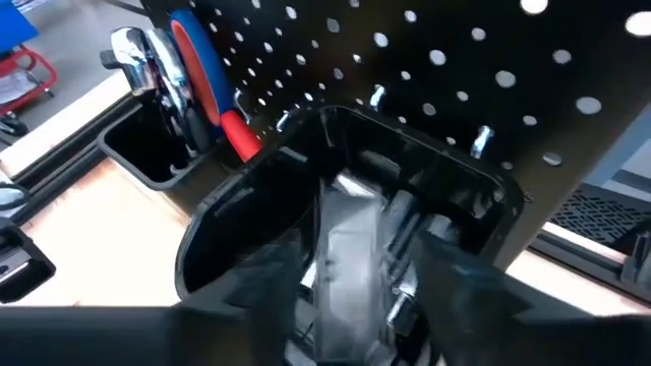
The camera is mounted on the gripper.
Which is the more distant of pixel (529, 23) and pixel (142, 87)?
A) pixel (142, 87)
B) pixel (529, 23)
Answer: A) pixel (142, 87)
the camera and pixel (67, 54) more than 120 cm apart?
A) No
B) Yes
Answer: B) Yes
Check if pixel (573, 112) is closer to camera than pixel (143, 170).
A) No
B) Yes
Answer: B) Yes
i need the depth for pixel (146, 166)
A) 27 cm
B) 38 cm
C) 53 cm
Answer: A) 27 cm
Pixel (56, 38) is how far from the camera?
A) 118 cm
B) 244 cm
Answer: B) 244 cm
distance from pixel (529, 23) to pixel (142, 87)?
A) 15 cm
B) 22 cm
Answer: B) 22 cm
